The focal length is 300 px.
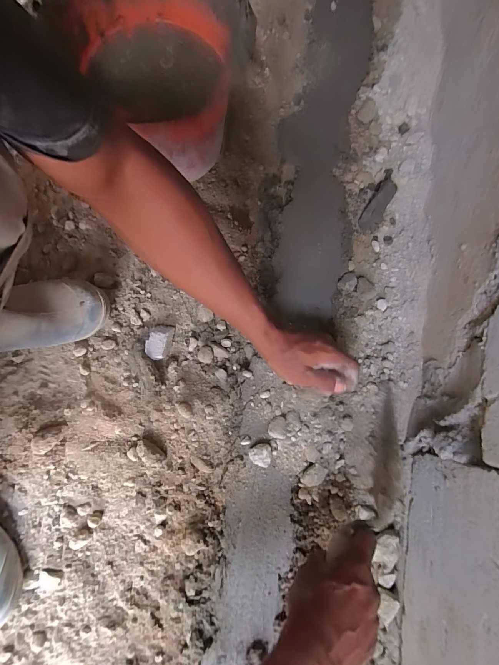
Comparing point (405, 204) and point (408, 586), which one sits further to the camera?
point (405, 204)

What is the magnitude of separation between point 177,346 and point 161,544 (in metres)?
0.282

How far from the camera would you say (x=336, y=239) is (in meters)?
0.521

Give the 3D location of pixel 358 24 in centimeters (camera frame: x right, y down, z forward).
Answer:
(23.8, -67.1, 66.1)

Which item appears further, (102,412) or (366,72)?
(366,72)

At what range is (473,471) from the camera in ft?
1.034

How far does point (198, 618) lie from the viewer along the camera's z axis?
0.385 meters

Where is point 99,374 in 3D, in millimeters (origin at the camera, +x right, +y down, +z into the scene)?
(-232, 64, 469)

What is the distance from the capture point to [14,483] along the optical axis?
42.8cm

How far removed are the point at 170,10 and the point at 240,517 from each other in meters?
0.762

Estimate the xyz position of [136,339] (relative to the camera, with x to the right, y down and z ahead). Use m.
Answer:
(-0.180, 0.011, 0.483)

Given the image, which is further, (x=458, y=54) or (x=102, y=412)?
(x=458, y=54)

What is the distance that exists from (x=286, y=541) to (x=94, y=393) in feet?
1.134

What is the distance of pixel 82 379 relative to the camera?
46.3cm

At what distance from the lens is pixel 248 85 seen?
0.621m

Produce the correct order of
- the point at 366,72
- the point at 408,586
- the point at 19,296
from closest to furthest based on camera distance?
the point at 408,586 → the point at 19,296 → the point at 366,72

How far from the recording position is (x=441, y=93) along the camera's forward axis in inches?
21.06

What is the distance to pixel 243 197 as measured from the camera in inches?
21.91

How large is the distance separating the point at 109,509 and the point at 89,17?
716 millimetres

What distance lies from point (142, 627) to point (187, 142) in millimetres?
661

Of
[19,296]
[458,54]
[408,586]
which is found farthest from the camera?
[458,54]

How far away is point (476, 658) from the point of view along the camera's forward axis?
276 millimetres

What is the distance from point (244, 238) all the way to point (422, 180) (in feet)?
1.065
